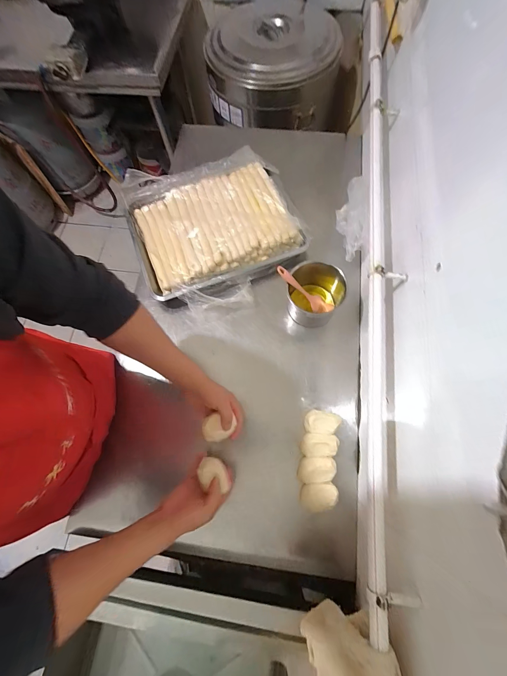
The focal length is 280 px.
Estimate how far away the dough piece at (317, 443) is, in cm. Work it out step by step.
Edge pixels: (300, 444), (338, 447)
Actual size ~ 8.0 cm
Size in the image = sqrt((338 - 300)**2 + (447 - 444)**2) = 38 px
Distance from the camera = focal length * actual size / size in the image = 280 * 8.0 / 38 = 58.9 cm
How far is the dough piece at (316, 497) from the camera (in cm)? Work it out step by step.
Edge pixels: (300, 497), (338, 497)
Actual size ~ 7.7 cm
Size in the image = 338 - 300 = 38 px
Distance from the camera = focal length * actual size / size in the image = 280 * 7.7 / 38 = 56.7 cm
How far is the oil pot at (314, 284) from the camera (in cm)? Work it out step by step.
Edge pixels: (316, 261), (316, 327)
Actual size ~ 16.0 cm
Size in the image = 327 - 261 = 66 px
Distance from the camera = focal length * actual size / size in the image = 280 * 16.0 / 66 = 67.9 cm
